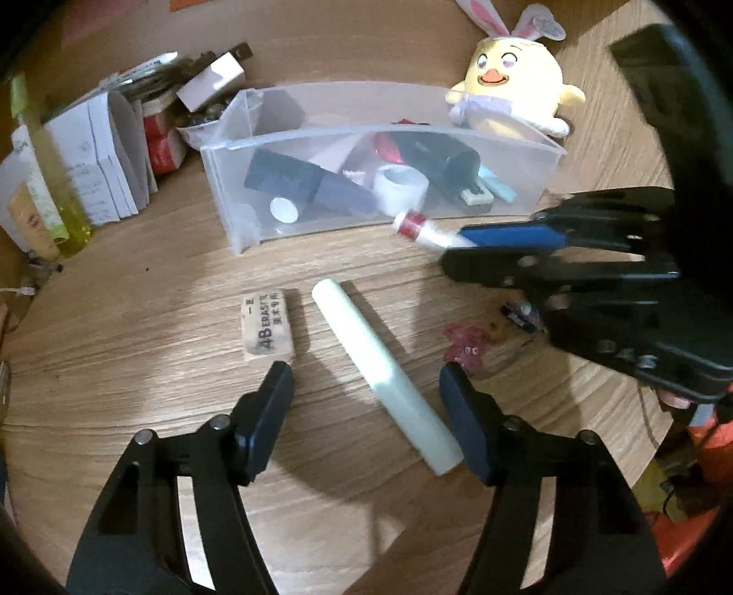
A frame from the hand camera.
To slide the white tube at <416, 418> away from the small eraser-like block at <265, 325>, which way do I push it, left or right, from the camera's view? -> Right.
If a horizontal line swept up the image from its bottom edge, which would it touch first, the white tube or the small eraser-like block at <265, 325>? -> The white tube.
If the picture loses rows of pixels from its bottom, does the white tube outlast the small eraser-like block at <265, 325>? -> No.
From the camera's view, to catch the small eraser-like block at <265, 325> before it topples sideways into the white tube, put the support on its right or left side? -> Right.
